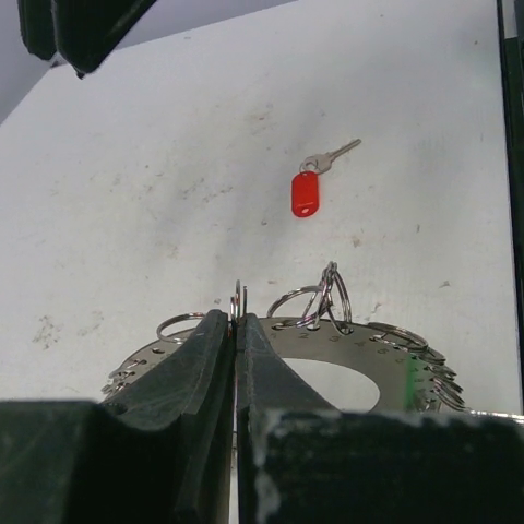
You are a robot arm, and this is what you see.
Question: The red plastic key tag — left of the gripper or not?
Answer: no

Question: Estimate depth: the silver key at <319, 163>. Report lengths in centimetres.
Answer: 40.3 centimeters

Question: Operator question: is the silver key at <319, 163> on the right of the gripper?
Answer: yes

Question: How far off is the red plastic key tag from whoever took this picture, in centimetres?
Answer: 37.5 centimeters

